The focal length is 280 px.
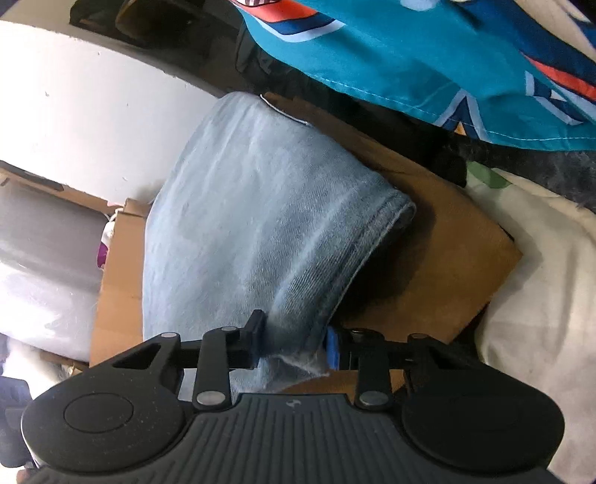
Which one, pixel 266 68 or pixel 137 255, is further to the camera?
pixel 137 255

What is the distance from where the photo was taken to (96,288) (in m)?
0.564

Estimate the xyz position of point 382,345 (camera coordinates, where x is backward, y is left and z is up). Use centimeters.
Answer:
(-8.3, -2.7, -2.9)

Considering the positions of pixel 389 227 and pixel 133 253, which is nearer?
pixel 389 227

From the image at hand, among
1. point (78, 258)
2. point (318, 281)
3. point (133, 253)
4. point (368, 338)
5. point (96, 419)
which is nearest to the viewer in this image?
point (96, 419)

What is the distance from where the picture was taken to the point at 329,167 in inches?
5.01

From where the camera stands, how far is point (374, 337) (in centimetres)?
9.0

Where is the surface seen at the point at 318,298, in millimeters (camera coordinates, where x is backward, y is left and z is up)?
(-114, -8, -18)

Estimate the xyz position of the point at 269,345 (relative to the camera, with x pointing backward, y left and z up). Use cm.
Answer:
(-11.5, 1.3, -3.9)

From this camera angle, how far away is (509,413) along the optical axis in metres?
0.041

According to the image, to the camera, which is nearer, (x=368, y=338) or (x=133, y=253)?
(x=368, y=338)

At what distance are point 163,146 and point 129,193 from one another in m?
0.100

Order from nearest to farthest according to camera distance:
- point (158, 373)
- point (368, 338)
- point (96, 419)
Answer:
1. point (96, 419)
2. point (158, 373)
3. point (368, 338)

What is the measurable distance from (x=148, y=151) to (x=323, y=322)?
378 mm

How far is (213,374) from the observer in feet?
0.215

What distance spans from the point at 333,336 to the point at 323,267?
2.9cm

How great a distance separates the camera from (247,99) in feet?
0.695

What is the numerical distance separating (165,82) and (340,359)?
38.9cm

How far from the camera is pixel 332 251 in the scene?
11.3 cm

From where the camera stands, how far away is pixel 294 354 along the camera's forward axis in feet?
0.373

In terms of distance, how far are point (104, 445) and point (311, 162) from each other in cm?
13.4

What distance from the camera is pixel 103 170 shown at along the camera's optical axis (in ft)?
1.113

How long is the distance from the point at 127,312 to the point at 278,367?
56.7cm
